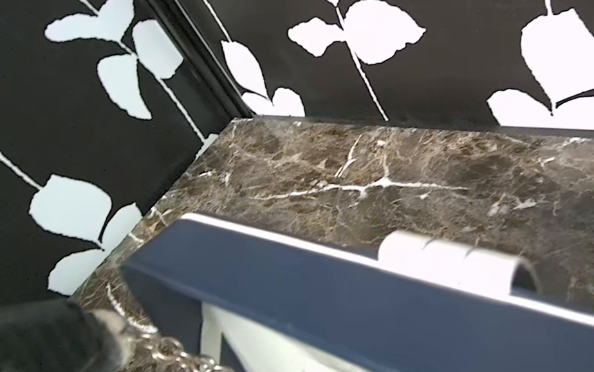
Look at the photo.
Question: What distance is the point at (52, 172) from the camera at?
Answer: Somewhere near 24.9 inches.

Question: Estimate how far from the lens the point at (300, 1) is.
Answer: I'd say 20.5 inches.

Question: Along the viewing direction, how far away is the point at (63, 204)?
Answer: It's 25.3 inches away.

Question: I need to know: is the point at (40, 100) over 53 inches from the camera? Yes or no?
Answer: No

Question: Now determine: the point at (300, 282) or the point at (308, 46), which is farther from the camera?
Answer: It would be the point at (308, 46).

Question: What's the camera depth reading for the point at (554, 81)?
Answer: Somewhere near 14.5 inches.

Question: If you stretched a string from the point at (300, 282) straight to the point at (308, 46), how long would it be?
Answer: Looks like 19.2 inches.

